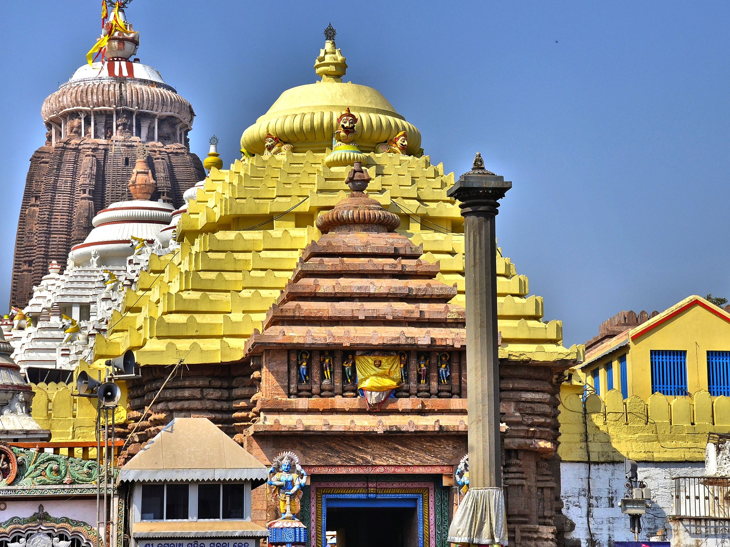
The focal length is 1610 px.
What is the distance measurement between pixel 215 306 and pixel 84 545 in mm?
8201

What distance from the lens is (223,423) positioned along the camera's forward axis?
32.0 metres

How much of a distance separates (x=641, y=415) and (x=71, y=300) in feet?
96.4

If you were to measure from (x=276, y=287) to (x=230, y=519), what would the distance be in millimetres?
9170

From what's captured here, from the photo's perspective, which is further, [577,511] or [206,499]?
[577,511]

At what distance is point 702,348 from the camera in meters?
43.1

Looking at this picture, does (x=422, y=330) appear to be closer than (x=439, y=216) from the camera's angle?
Yes

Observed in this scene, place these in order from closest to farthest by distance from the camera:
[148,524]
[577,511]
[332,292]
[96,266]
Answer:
[148,524] → [332,292] → [577,511] → [96,266]

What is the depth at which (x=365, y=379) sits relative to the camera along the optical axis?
94.6 ft

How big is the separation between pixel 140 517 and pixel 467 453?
245 inches

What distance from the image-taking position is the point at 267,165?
1485 inches

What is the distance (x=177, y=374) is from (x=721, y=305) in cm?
3198

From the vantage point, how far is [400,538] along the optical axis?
30914 mm

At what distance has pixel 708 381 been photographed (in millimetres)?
43016

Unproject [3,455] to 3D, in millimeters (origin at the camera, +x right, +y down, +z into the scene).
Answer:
(-5815, 2926, 26064)

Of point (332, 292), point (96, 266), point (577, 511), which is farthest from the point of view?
point (96, 266)

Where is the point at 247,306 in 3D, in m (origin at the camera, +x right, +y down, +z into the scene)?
(-2.39, 0.67, 32.97)

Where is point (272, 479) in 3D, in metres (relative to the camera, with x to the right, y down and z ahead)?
(-1.57, 3.51, 27.50)

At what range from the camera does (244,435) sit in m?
29.1

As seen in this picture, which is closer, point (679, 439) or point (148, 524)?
point (148, 524)

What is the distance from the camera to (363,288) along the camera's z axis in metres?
30.1

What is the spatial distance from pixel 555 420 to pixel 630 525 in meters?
3.81

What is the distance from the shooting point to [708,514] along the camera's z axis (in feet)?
112
